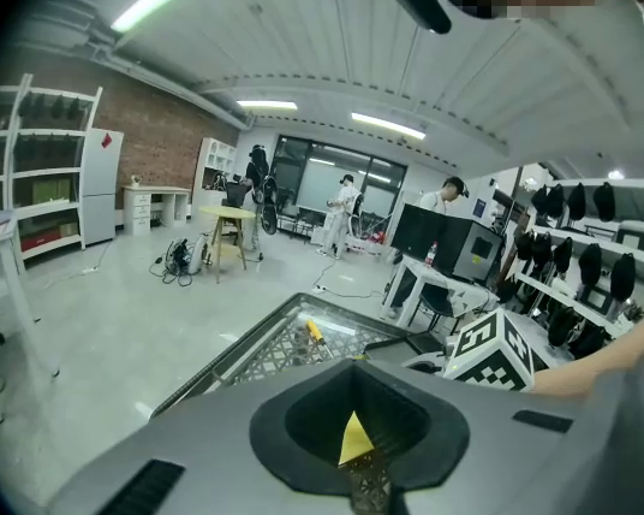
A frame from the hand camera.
What's the depth to pixel (244, 262)? In metres, please. Round it.
It's 2.2 m away.
checking depth order, pixel (359, 256) or pixel (442, 297) nearer the camera?
That's pixel (442, 297).
I need to know: is pixel (287, 223) over 2 m from the camera? (yes/no)
yes
